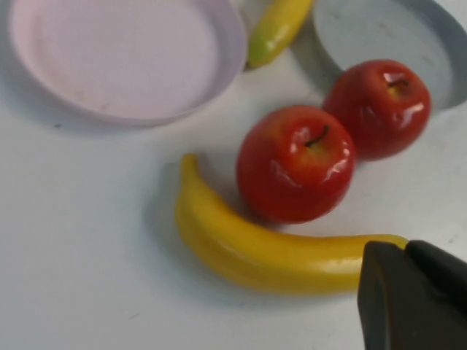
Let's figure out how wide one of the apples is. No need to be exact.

3 in

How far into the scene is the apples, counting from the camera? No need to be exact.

11 in

